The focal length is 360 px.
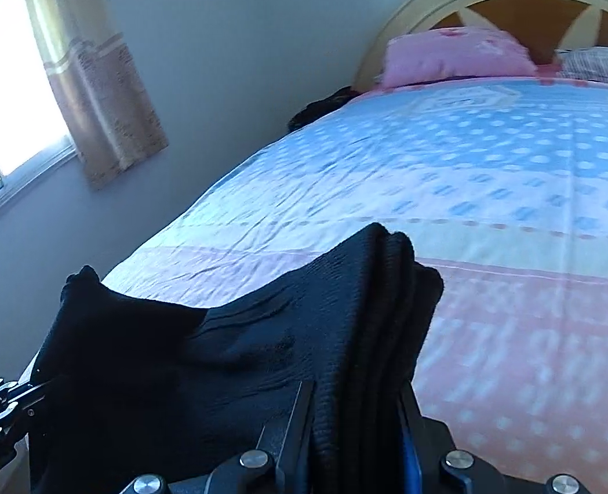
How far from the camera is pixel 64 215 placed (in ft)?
3.87

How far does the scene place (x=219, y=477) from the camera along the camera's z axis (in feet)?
0.21

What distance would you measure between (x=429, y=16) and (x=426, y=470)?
6.052ft

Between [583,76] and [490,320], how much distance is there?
49.43 inches

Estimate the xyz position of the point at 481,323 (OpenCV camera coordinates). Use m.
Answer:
(0.138, 0.058, 0.247)

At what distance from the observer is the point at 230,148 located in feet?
5.85

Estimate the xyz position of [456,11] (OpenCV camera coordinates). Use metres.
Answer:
(0.647, -1.135, 1.288)

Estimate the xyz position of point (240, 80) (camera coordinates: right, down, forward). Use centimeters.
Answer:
(-36.7, -91.9, 179.5)

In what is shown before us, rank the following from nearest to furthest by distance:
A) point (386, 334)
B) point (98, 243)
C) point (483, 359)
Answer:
point (386, 334) → point (483, 359) → point (98, 243)

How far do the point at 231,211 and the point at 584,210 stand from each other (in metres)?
0.56

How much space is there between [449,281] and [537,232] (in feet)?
0.39

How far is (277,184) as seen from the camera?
690 mm

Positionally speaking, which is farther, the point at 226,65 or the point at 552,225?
the point at 226,65

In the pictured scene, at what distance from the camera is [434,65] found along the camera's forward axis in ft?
3.71

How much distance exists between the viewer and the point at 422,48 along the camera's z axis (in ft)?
3.80

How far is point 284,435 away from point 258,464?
15 millimetres

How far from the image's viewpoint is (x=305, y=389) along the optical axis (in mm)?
105

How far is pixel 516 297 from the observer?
0.26 metres

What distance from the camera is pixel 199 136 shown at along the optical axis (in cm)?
163.1

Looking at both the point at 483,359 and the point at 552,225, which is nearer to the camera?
the point at 483,359

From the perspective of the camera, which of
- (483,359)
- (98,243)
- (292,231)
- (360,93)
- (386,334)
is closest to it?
(386,334)

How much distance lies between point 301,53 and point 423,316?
213.8 cm
